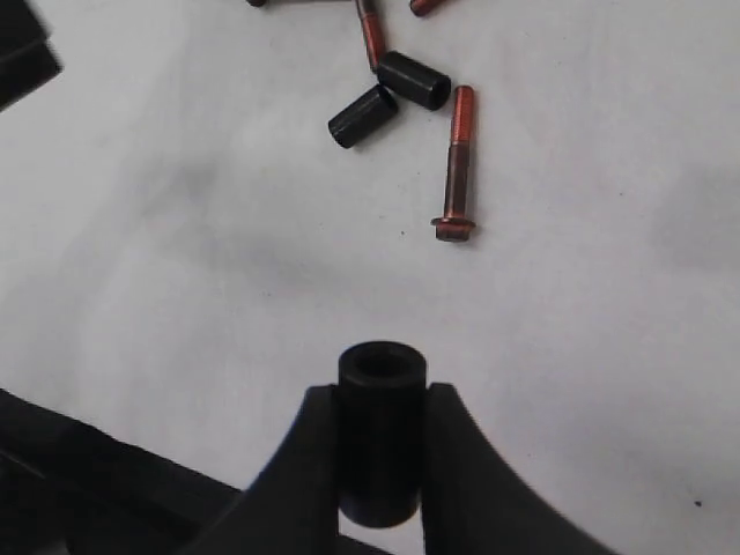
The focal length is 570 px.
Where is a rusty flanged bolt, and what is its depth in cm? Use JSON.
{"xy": [453, 226], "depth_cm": 26.1}
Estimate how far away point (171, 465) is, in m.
0.362
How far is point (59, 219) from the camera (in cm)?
43.1
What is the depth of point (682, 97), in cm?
23.0
